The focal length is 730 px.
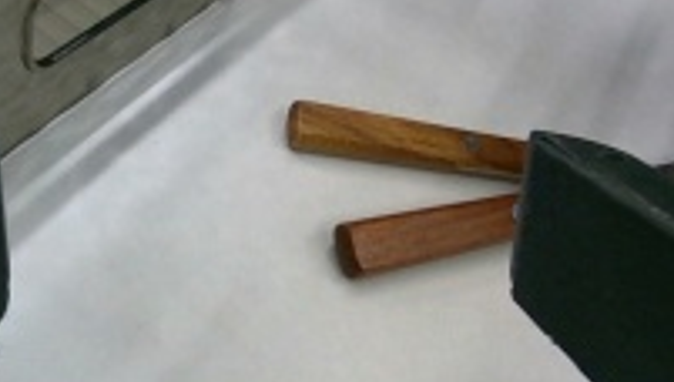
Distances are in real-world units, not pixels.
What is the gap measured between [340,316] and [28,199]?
0.310 feet

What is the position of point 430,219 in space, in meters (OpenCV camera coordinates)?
(0.027, 0.008, 0.230)

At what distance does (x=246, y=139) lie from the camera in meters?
0.24

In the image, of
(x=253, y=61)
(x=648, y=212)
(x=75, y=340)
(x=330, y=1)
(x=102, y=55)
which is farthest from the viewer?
(x=330, y=1)

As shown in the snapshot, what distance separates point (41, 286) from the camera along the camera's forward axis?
18.4 cm

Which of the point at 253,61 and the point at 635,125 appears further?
the point at 635,125

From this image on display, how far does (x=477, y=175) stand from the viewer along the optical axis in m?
0.26

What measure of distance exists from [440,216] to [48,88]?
4.85 inches

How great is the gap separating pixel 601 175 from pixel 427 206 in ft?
0.52

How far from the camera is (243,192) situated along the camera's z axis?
8.86 inches

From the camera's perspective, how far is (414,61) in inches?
11.41

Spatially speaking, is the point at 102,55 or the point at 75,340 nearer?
the point at 75,340

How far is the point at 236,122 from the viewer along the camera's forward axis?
9.47 inches

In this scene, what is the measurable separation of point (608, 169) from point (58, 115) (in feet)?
0.55

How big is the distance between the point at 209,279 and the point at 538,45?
19.1 cm

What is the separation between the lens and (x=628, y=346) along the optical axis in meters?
0.09

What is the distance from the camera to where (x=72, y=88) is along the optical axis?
208 millimetres

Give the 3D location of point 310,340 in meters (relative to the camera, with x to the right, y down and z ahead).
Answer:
(-0.008, 0.041, 0.206)

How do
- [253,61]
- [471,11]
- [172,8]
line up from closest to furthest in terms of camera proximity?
[172,8], [253,61], [471,11]

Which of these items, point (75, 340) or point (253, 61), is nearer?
point (75, 340)

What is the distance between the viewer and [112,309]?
0.617ft

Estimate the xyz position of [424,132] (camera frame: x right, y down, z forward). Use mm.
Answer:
(28, -20, 252)

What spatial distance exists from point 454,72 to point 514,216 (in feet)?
0.24
